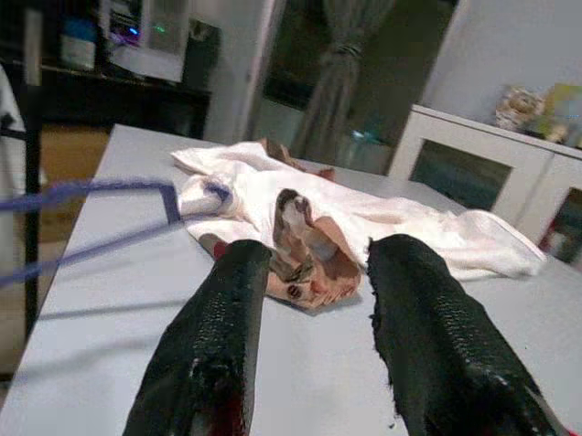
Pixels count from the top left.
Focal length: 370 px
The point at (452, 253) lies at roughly 0.48 meters from the camera.
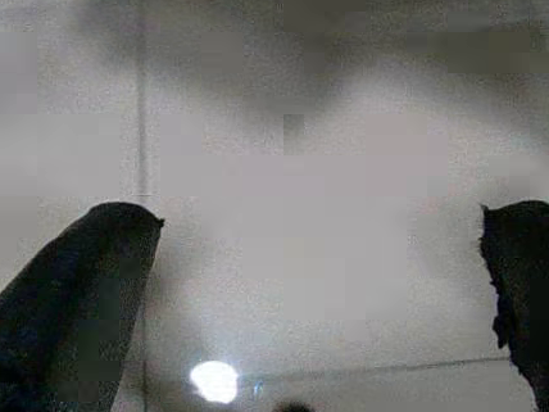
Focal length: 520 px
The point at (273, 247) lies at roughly 0.67 meters from the camera.
